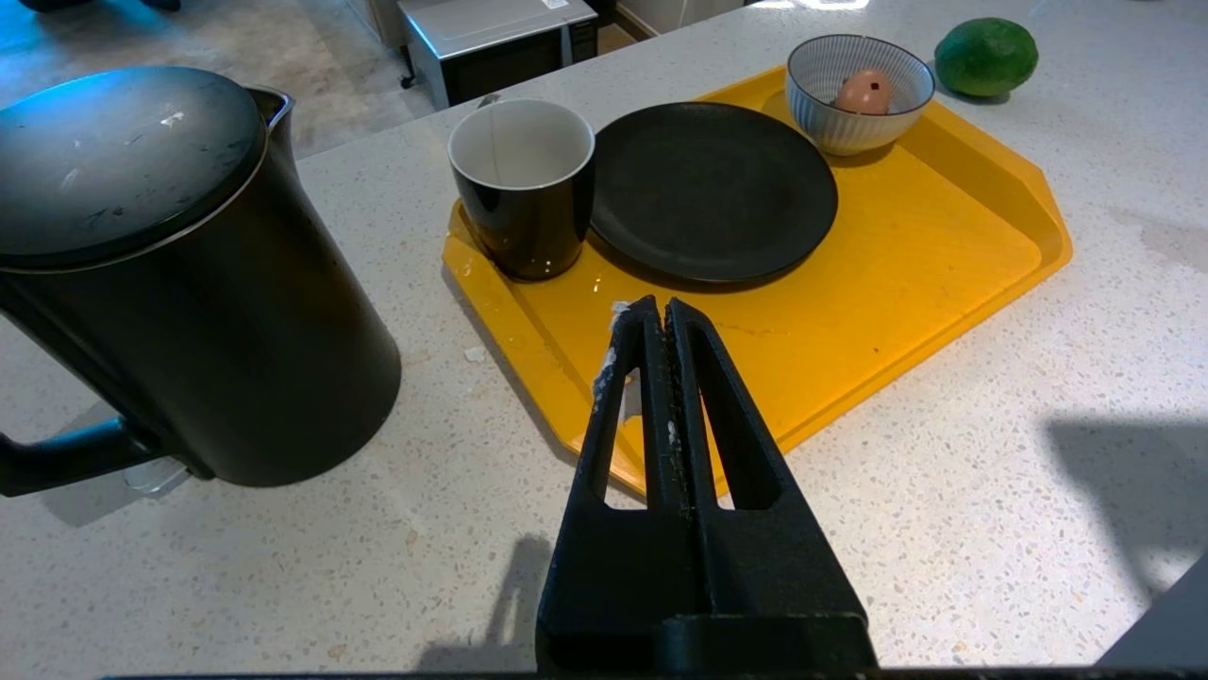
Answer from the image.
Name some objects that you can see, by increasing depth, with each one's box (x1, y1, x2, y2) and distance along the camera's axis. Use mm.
- black electric kettle: [0, 67, 401, 496], 227 mm
- black mug: [448, 95, 595, 280], 433 mm
- yellow tray: [443, 68, 1072, 493], 483 mm
- black plate: [593, 102, 838, 282], 494 mm
- brown egg: [834, 70, 892, 114], 508 mm
- striped white bowl: [785, 34, 935, 156], 533 mm
- green avocado: [934, 18, 1038, 97], 554 mm
- silver metal appliance: [398, 0, 598, 109], 1678 mm

